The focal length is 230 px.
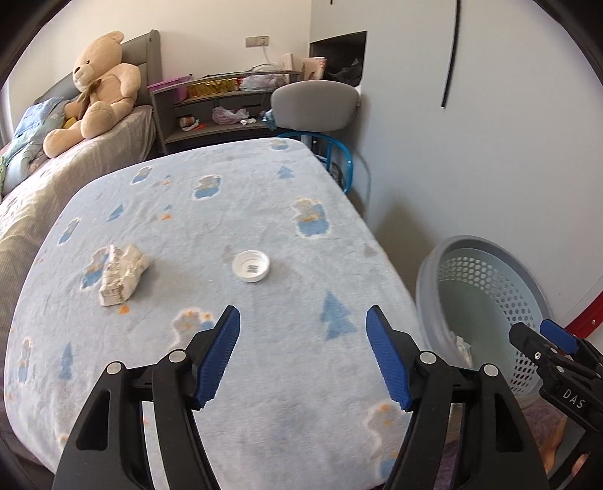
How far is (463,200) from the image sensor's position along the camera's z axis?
16.99 inches

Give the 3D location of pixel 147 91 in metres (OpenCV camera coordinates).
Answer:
(-1.041, -1.114, 0.982)

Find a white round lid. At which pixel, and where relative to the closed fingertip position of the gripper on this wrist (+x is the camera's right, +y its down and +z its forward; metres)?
[251, 266], offset (-0.060, -0.024, 0.133)

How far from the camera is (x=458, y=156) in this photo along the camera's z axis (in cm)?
41.3

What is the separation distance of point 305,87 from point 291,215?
2.123ft

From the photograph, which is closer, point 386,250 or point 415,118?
point 415,118

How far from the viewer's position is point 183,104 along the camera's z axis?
1110 mm

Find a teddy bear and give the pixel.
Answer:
(94, 94)

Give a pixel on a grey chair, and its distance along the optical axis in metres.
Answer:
(312,103), 0.742 metres

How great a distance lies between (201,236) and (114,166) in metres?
0.967

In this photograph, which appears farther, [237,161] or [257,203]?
[237,161]

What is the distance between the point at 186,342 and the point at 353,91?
3.172ft

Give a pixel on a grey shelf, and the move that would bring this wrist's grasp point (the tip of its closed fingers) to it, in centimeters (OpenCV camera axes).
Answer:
[218,109], offset (-49.1, -89.5, 95.3)

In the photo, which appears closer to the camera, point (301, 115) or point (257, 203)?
point (257, 203)

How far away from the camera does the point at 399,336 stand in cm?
8.8

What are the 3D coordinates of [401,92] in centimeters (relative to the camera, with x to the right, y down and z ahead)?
(30.6, -51.1, 53.5)

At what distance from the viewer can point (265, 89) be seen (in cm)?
121.8

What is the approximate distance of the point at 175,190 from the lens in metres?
0.380

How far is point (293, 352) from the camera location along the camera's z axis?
0.201 m

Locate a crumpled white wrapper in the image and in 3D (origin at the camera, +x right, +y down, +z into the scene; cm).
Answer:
[121, 274], at (-21.3, 2.0, 21.0)

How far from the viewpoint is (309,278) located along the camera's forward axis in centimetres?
25.9

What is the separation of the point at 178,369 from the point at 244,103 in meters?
1.593
